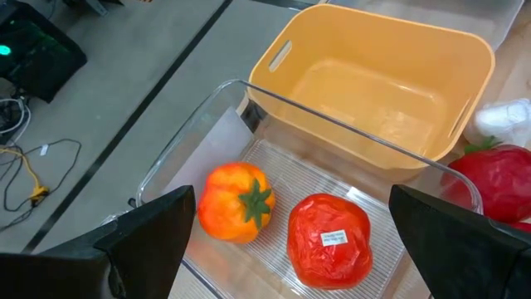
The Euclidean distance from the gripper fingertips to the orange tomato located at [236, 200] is 145 mm.
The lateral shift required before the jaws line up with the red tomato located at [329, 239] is 39 mm to the right.
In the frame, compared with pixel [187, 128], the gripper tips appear lower.
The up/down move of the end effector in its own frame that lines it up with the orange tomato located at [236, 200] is 71 mm down.
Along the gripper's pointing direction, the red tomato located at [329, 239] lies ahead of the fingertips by 82 mm.
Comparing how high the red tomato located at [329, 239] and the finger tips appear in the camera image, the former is lower.
